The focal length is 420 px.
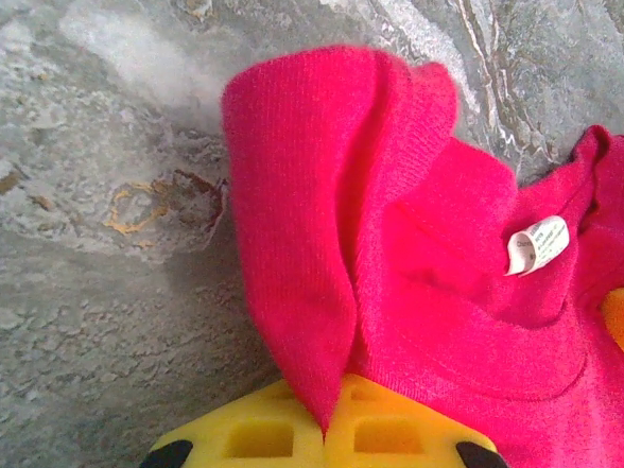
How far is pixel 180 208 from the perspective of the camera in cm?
8.0

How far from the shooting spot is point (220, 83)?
0.270 ft

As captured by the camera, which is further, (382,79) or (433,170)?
(433,170)

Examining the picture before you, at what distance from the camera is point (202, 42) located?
7.9cm

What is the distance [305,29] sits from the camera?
93 millimetres

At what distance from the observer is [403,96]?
0.08 m

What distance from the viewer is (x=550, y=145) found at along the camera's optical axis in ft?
0.56

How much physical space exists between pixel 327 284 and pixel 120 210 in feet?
0.13

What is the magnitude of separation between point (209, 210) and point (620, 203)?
7.47 inches

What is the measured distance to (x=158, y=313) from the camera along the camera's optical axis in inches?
3.09

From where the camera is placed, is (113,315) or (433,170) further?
(433,170)

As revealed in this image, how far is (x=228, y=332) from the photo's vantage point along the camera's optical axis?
0.09 m

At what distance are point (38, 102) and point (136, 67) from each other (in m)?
0.02

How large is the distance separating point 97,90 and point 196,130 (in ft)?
0.06

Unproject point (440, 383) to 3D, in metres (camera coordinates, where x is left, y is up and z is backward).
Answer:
(-0.034, -0.040, -0.110)

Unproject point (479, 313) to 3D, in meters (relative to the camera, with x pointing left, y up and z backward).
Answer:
(-0.050, -0.024, -0.123)

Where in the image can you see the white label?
(535, 245)

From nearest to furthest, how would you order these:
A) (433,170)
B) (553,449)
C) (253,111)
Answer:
(253,111)
(433,170)
(553,449)
